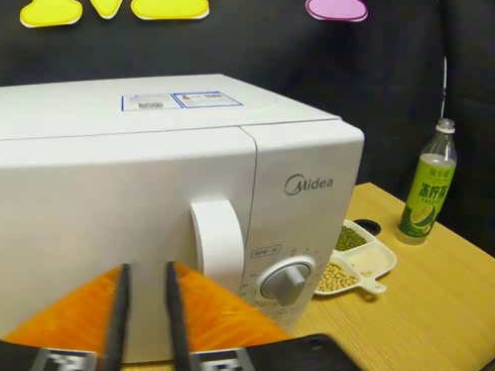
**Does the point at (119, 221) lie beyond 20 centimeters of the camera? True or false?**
False.

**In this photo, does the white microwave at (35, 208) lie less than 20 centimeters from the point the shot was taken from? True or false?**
True.

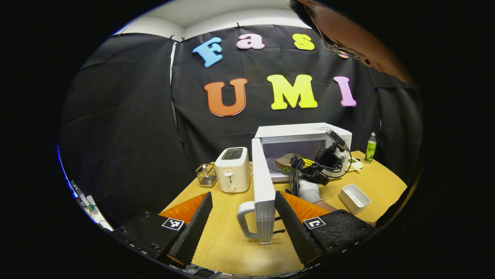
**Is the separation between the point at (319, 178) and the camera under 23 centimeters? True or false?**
False.

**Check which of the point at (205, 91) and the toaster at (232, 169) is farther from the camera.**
The point at (205, 91).

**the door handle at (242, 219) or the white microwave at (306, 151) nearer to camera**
The door handle.

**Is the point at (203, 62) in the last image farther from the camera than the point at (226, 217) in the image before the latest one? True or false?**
True.

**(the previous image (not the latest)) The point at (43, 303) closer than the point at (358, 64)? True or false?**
True.

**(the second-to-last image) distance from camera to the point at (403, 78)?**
68.7 centimeters.

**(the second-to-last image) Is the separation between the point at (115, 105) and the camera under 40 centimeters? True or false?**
True.

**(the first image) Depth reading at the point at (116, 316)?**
10.0 centimeters.

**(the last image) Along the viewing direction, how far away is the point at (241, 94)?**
76.8 centimeters.

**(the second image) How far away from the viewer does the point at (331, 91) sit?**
67.4 centimeters.

